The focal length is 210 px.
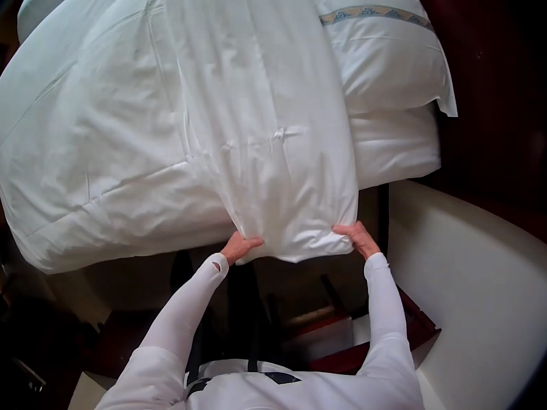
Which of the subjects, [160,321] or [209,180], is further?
[209,180]

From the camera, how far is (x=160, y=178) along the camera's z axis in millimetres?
426

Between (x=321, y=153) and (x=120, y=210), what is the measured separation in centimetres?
51.7

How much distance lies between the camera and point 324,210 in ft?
1.720

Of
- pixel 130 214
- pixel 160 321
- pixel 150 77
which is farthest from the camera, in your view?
pixel 130 214

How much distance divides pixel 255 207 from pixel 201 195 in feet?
0.440

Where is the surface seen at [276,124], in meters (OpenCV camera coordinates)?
(0.008, -0.174, 0.435)

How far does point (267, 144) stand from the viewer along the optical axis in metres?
0.442

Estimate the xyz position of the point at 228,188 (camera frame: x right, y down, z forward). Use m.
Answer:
(-0.102, -0.038, 0.473)

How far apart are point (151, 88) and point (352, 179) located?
1.721 feet

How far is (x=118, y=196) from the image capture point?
1.356 ft

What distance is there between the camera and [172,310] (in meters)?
0.289

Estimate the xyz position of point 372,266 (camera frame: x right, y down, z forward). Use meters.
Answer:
(0.237, 0.144, 0.445)

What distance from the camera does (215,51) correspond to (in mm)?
358

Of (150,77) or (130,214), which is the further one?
(130,214)

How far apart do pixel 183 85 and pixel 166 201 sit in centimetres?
28.2

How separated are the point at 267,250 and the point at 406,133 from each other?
55.5 cm

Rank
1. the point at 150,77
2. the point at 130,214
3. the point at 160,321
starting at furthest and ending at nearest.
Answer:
1. the point at 130,214
2. the point at 150,77
3. the point at 160,321

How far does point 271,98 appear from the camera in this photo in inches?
16.42

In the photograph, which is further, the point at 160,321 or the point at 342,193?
the point at 342,193

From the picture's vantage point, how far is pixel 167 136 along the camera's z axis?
1.338 feet

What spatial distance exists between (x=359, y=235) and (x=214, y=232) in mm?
450

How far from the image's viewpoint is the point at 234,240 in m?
0.518
